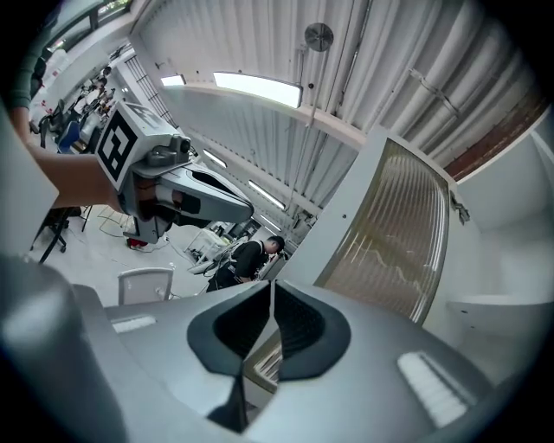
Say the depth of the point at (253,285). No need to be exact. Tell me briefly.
Roughly 0.1 m.

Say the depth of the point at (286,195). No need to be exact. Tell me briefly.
Roughly 3.1 m.

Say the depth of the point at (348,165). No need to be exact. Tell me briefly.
Roughly 1.5 m.

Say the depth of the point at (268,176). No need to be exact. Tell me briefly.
Roughly 3.1 m.

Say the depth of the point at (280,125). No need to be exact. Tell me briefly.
Roughly 1.7 m.

